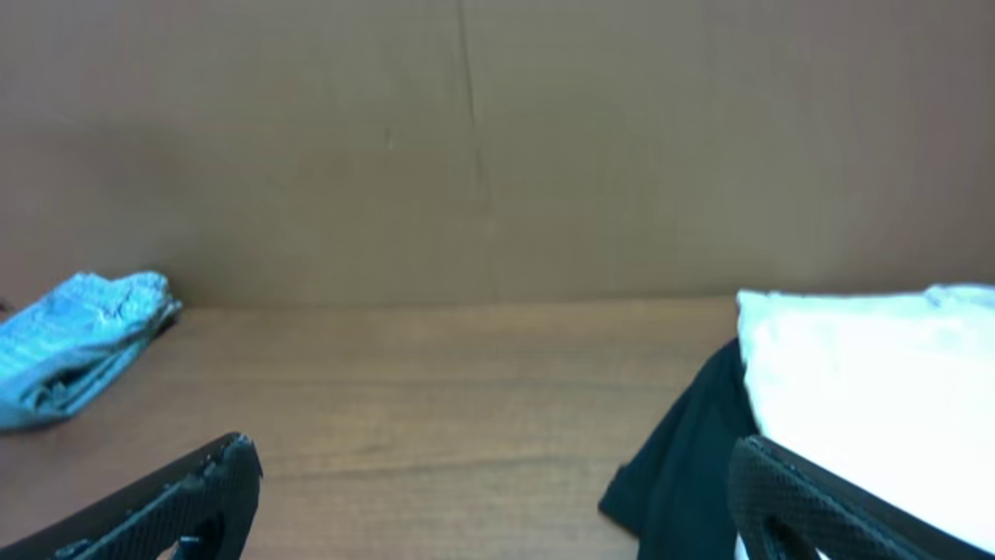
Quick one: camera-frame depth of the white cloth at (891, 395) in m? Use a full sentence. The image puts the white cloth at (891, 395) at a depth of 0.362 m.
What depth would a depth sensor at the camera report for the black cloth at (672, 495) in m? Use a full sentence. The camera depth at the black cloth at (672, 495) is 0.357 m.
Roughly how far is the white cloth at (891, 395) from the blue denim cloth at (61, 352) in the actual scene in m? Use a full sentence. Between the white cloth at (891, 395) and the blue denim cloth at (61, 352), the distance is 0.825 m.
